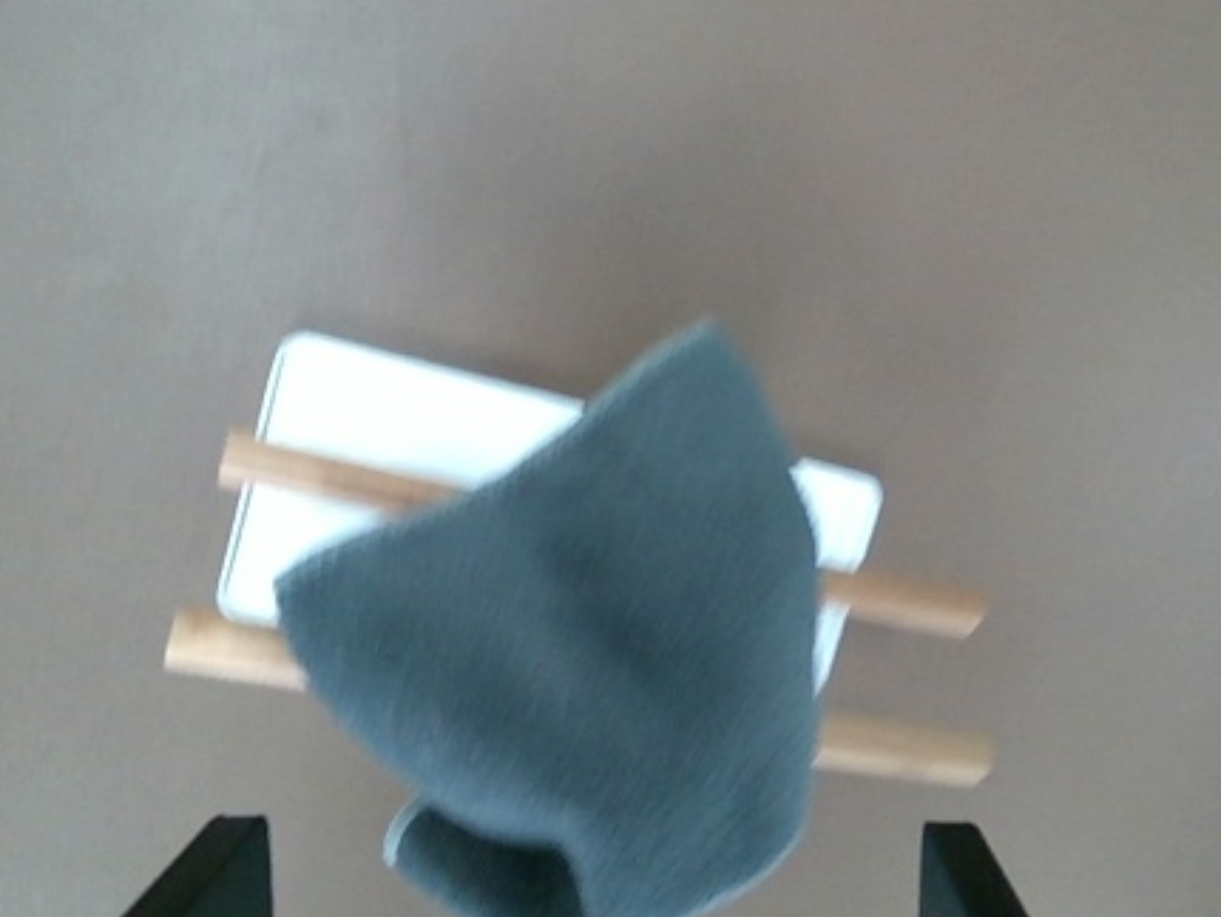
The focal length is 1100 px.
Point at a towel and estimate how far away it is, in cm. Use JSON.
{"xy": [569, 651], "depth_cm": 23.6}
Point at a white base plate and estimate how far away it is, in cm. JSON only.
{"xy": [342, 398], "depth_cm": 39.0}
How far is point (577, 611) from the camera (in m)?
0.239
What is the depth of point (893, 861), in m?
0.484
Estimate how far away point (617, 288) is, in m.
0.414
